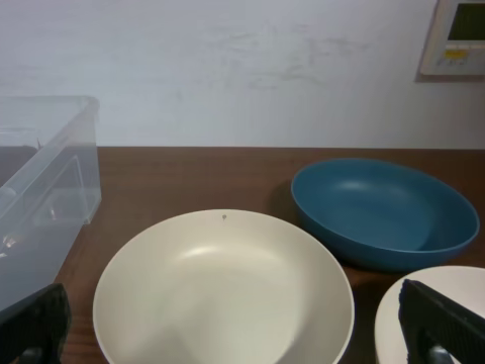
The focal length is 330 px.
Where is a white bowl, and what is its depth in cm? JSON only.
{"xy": [223, 292], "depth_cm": 31.7}
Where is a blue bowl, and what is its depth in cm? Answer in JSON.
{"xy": [394, 221], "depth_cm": 42.1}
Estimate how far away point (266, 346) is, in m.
0.268
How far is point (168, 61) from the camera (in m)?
0.549
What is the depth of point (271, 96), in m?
0.575
